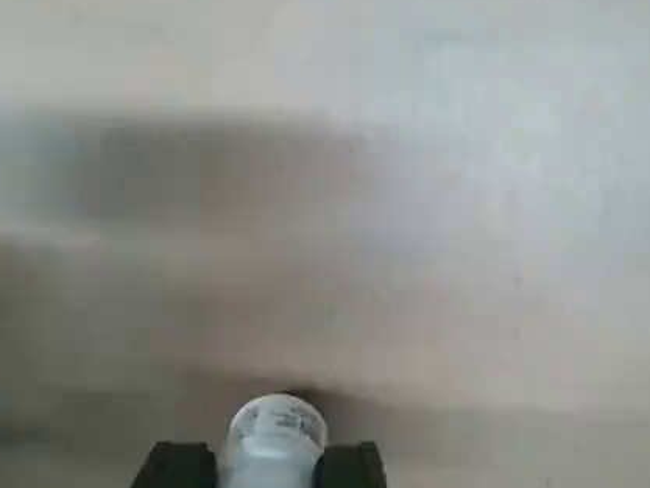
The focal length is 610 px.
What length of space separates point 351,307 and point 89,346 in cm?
8.9

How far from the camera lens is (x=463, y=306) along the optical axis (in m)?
0.196

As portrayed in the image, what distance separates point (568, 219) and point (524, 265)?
19 millimetres

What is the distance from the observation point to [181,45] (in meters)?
0.183

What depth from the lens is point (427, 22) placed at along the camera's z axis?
182 millimetres

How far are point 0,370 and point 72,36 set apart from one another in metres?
0.112

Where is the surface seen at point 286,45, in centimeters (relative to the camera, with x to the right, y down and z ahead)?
(-1.2, -5.9, 18.3)

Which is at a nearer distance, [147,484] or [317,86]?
[147,484]

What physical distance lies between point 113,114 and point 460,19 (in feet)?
0.355

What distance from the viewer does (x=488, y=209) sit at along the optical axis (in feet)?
0.626

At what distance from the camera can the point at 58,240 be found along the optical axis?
19.3 cm

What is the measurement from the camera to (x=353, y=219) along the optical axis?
0.191 metres

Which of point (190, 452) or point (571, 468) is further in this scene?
point (571, 468)

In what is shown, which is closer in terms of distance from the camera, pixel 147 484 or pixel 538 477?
pixel 147 484

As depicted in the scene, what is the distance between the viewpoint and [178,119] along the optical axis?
18.7 centimetres

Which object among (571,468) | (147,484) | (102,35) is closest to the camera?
(147,484)

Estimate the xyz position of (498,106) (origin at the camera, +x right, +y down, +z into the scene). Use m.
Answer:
(0.052, -0.041, 0.186)

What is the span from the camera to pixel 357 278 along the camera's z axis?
0.194m

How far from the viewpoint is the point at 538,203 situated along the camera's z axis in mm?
190

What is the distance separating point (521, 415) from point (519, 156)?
86 millimetres

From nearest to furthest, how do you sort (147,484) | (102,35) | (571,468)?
(147,484), (102,35), (571,468)

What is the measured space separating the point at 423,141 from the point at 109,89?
0.319ft

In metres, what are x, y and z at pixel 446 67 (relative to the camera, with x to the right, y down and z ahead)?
(0.036, -0.052, 0.184)
